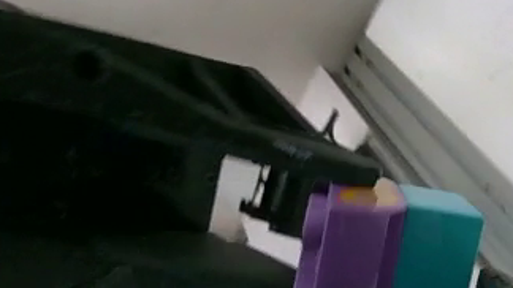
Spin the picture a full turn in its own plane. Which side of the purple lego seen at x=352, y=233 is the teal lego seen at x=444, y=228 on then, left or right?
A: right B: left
A
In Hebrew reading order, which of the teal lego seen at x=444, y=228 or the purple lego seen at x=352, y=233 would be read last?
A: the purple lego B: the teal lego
A
